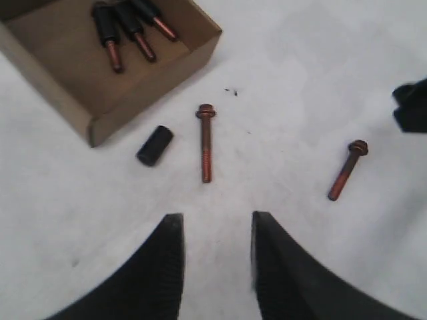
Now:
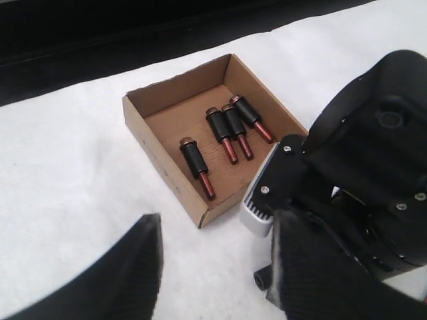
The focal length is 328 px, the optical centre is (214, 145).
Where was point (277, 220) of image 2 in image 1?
on the gripper
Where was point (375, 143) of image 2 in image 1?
moved
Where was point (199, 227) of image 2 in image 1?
[93, 146]
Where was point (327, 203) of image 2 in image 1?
moved
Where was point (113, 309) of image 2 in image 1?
on the gripper
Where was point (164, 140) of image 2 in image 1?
[37, 46]
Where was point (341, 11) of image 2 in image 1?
out of view
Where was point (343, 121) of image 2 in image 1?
moved
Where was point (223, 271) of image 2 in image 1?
[129, 189]
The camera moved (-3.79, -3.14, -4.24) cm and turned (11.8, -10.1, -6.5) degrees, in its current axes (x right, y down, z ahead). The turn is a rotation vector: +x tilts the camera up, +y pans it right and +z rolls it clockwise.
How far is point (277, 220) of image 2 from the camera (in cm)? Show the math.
Match in image 1: it moves with the camera, so can't triangulate
Depth by eye ≈ 11.2 cm
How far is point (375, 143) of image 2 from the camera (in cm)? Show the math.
Match in image 1: it moved, so can't triangulate
Depth by eye ≈ 15.0 cm
